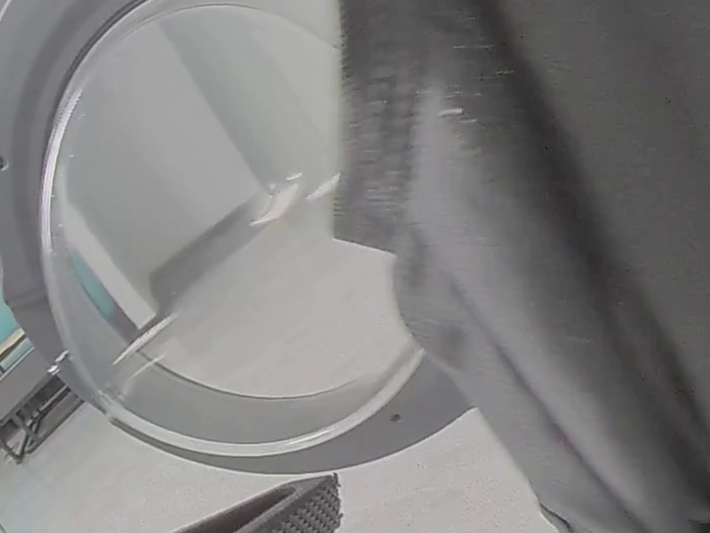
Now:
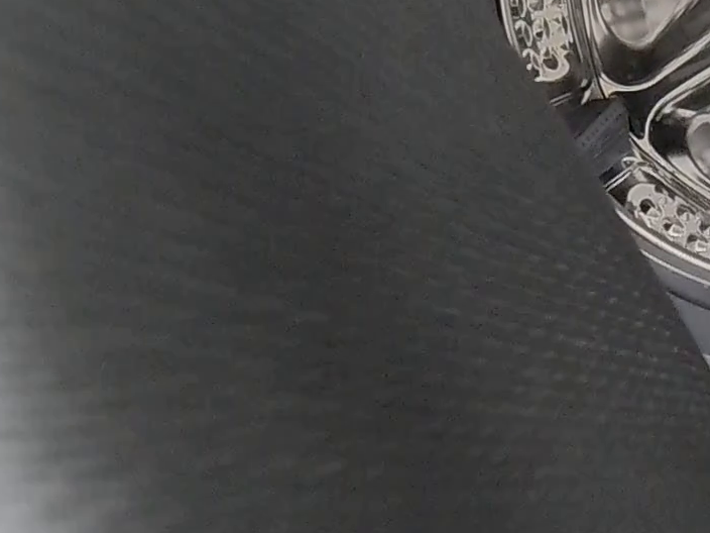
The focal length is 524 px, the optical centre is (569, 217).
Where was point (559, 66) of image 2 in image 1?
out of view
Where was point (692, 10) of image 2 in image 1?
out of view
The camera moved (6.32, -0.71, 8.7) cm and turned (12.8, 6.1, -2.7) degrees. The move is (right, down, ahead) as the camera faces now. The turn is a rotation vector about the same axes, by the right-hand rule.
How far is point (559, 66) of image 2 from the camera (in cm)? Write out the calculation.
Same point in image 1: out of view, so can't triangulate
Depth by eye ~ 51.8 cm
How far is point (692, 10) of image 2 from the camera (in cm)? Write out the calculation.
Same point in image 1: out of view, so can't triangulate
Depth by eye ~ 44.8 cm
